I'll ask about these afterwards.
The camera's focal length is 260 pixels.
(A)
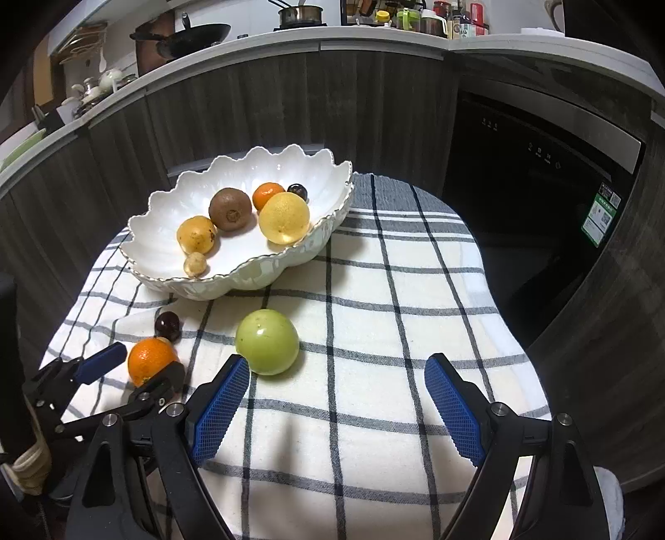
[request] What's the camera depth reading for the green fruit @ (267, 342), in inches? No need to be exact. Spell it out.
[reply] six inches
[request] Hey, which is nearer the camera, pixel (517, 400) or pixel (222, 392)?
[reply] pixel (222, 392)
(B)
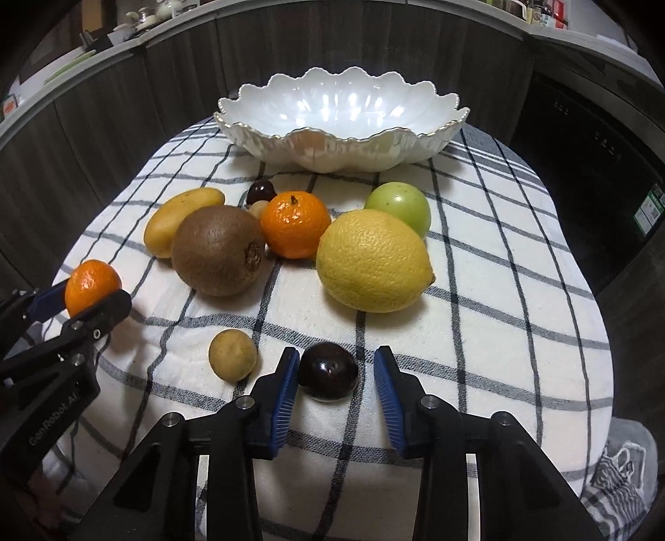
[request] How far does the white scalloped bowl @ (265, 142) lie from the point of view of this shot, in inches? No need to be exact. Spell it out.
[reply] seven inches
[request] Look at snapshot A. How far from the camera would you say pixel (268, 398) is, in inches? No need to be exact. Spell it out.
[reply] seven inches
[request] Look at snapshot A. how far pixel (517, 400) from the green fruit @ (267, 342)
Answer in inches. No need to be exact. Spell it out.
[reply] eight inches
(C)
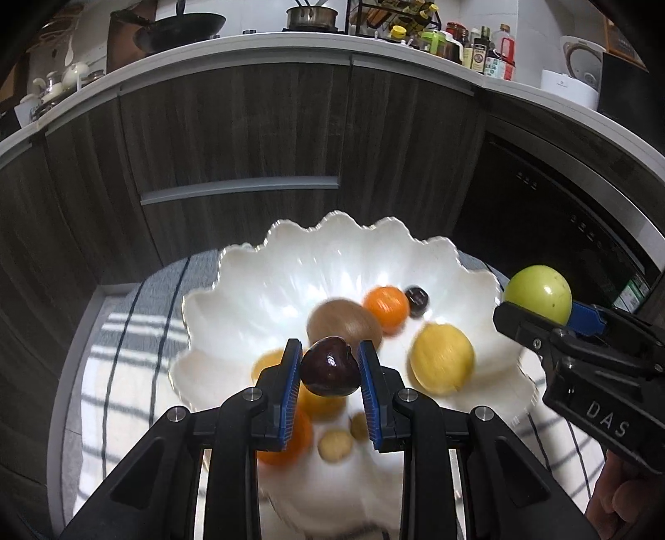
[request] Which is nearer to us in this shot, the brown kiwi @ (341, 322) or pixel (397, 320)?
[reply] the brown kiwi @ (341, 322)
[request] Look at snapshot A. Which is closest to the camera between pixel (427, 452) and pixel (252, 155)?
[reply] pixel (427, 452)
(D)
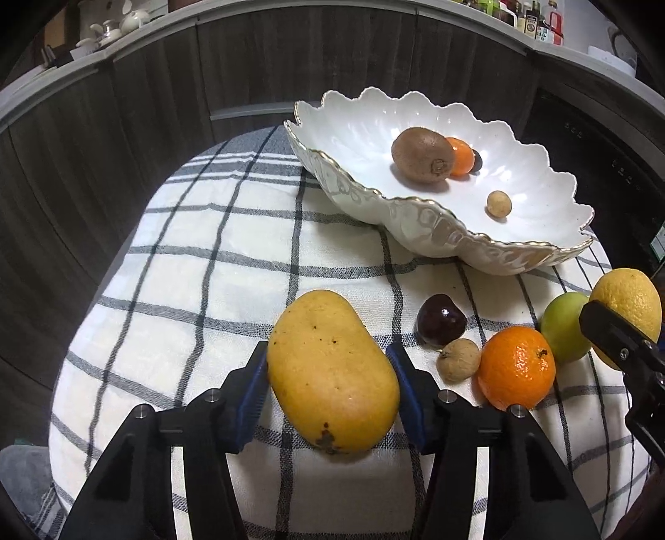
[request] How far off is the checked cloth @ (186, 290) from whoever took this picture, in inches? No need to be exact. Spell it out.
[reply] six inches
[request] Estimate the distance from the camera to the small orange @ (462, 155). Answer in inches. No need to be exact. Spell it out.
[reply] eight inches
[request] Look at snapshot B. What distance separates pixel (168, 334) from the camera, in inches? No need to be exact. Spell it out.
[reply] five inches
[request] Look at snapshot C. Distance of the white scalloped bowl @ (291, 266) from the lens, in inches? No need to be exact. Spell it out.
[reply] ten inches
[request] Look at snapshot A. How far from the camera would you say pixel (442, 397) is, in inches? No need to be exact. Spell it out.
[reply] four inches
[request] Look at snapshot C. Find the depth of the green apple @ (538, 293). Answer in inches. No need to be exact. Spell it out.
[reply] four inches
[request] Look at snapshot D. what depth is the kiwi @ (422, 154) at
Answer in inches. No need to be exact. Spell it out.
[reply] seven inches
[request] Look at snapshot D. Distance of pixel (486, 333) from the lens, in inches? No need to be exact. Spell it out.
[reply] five inches
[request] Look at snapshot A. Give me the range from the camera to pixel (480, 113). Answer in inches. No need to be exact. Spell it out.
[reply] eighteen inches
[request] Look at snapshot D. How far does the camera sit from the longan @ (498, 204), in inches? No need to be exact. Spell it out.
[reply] seven inches
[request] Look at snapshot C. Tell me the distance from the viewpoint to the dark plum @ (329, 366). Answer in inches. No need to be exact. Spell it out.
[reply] four inches
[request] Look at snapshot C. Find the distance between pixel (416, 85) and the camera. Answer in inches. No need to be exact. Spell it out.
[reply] nineteen inches
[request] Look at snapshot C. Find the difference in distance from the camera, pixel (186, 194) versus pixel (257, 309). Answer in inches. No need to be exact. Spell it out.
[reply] fourteen inches
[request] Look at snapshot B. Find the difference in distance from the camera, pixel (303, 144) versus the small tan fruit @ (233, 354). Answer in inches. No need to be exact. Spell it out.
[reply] two inches
